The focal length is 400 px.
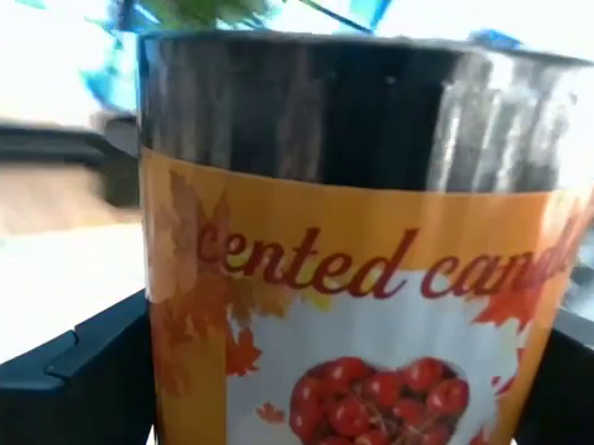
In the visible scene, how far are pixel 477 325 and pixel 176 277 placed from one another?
0.04m

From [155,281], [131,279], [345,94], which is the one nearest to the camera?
[345,94]

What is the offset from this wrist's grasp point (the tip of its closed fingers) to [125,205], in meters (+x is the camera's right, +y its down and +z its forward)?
(-0.245, -0.042, 0.438)

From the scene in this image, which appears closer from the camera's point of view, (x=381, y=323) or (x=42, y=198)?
(x=381, y=323)

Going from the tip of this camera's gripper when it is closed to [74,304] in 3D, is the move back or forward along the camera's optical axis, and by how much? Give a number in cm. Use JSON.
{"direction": "forward", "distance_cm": 28.8}

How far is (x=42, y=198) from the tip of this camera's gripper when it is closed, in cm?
49.9

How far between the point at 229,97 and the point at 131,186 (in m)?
0.58

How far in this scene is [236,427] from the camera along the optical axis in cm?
6.1

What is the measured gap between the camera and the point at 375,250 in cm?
5.1

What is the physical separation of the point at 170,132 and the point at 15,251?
0.45 metres

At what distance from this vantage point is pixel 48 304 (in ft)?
1.26

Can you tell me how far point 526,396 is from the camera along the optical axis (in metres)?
0.07

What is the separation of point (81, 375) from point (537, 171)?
0.07 metres

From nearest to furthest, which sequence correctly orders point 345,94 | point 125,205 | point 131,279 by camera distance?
point 345,94 → point 131,279 → point 125,205

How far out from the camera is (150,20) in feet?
1.25

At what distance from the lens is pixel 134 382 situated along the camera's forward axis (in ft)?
0.25

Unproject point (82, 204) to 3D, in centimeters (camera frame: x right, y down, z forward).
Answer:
(-27.8, -2.3, 51.1)

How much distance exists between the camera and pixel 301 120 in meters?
0.05

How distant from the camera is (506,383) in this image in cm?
6.3

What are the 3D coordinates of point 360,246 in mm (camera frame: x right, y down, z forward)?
(8, 3, 51)

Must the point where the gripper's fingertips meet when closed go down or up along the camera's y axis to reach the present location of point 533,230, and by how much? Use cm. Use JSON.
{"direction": "up", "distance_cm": 1.8}

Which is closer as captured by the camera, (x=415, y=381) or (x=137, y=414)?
(x=415, y=381)

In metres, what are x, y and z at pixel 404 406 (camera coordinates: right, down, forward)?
(0.015, 0.026, 0.057)

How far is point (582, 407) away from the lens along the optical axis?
68 mm

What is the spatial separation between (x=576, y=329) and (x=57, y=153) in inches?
24.04

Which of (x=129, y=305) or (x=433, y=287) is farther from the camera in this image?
(x=129, y=305)

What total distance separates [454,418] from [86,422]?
0.06 meters
